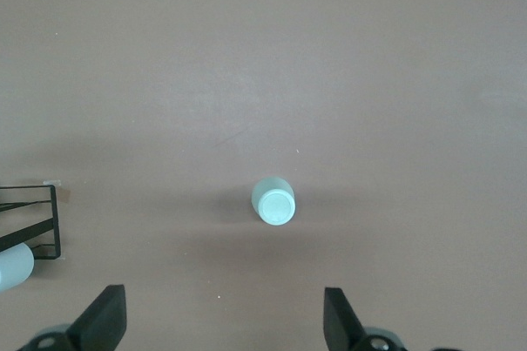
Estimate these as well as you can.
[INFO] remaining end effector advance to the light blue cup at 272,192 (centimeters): 34.4
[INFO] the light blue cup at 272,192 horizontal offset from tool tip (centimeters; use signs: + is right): 4.7
